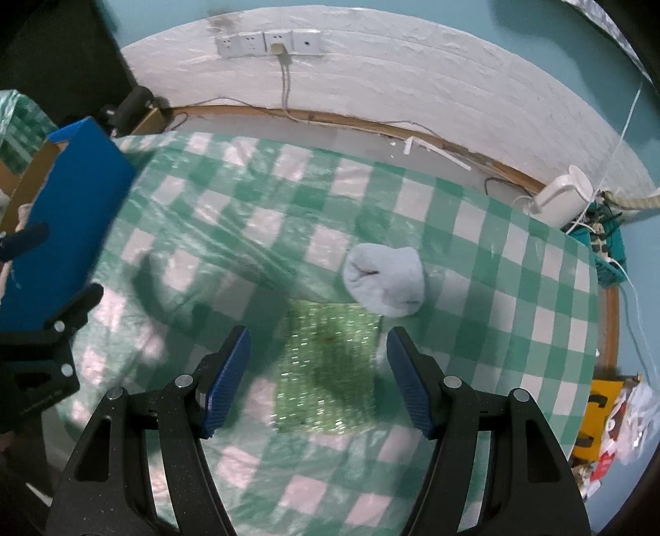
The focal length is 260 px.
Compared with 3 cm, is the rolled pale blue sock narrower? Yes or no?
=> no
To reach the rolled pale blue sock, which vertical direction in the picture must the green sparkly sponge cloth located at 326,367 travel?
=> up
